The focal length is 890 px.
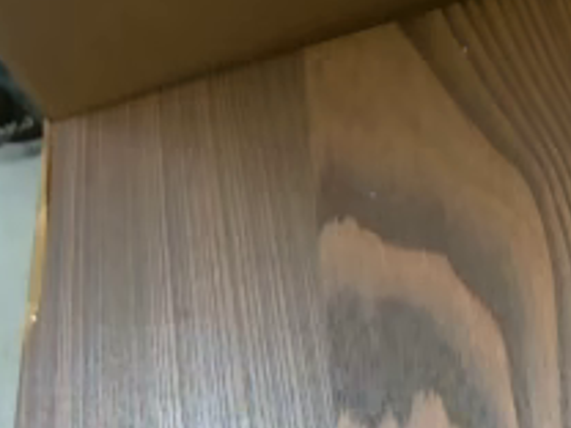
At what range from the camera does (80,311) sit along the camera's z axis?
44.1cm

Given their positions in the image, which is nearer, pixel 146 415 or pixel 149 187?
pixel 146 415

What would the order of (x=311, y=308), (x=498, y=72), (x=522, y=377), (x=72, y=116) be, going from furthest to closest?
(x=72, y=116)
(x=498, y=72)
(x=311, y=308)
(x=522, y=377)

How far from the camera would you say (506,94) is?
41.4 centimetres

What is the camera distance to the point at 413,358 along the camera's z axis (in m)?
0.357

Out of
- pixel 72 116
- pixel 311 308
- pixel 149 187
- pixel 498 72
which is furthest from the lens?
pixel 72 116

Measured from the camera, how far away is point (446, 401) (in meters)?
0.340

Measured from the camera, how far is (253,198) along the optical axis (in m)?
0.438

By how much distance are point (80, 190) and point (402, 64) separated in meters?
0.172

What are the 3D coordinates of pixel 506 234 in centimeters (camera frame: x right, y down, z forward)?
(9.3, 0.8, 37.1)

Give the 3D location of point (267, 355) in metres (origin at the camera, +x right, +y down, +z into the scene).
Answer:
(-0.006, 0.060, 0.387)

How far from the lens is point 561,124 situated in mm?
391

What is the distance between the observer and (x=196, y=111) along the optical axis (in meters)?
0.486

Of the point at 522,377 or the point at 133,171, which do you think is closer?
the point at 522,377

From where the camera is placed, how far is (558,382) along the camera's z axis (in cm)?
32.5

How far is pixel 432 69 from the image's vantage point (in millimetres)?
439

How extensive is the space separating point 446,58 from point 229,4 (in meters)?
0.107

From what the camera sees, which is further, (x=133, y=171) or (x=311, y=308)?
(x=133, y=171)

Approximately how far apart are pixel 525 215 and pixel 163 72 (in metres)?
0.213

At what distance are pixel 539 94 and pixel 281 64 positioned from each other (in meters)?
0.140

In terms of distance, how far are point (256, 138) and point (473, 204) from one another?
0.122m

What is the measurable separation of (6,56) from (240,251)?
157 millimetres

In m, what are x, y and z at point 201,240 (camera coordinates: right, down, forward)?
(-0.036, 0.013, 0.437)
